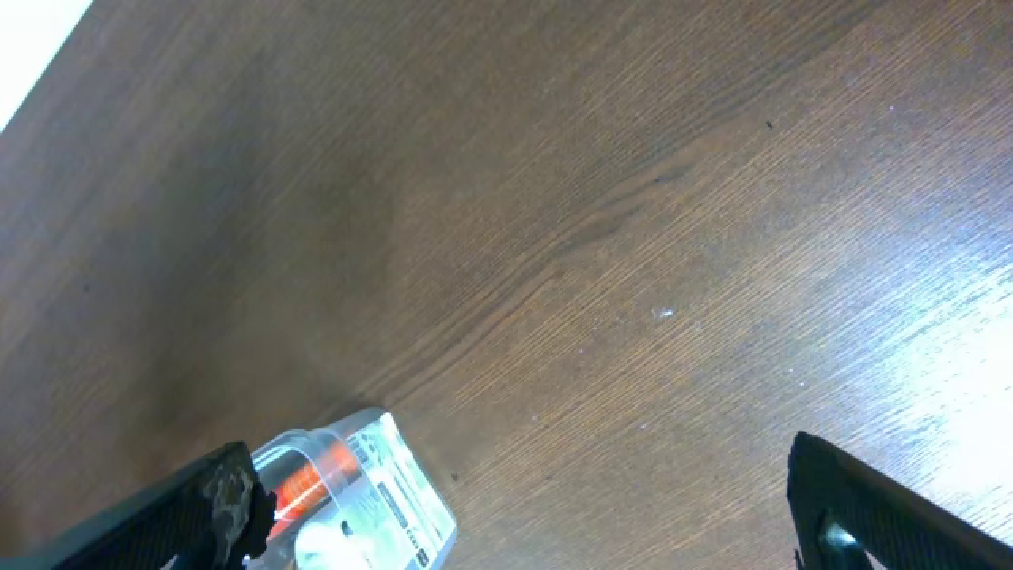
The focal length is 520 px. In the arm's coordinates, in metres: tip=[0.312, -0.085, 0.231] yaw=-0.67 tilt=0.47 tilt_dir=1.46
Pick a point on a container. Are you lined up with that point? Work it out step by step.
Container: pixel (363, 440)
Spot straight below the gripper: (602, 324)
Offset right in the picture ≈ -0.144 m
Offset up in the picture ≈ -0.073 m
Picture right, in the arm's axes = (cos(yaw), sin(yaw)) = (cos(-0.67), sin(-0.67)) = (0.784, -0.621)
Picture up, in the arm's axes = (-sin(yaw), cos(yaw)) = (0.621, 0.784)
Move = offset right * picture right + offset up * picture up = -0.144 * (0.784, -0.621) + (-0.073) * (0.621, 0.784) = (-0.158, 0.032) m
New position = tip + move = (0.312, -0.085) + (-0.158, 0.032) = (0.154, -0.053) m
Length of the move = sqrt((-0.158)^2 + 0.032^2) = 0.161 m
Lined up (within 0.02 m)? 0.161 >= 0.02, so no
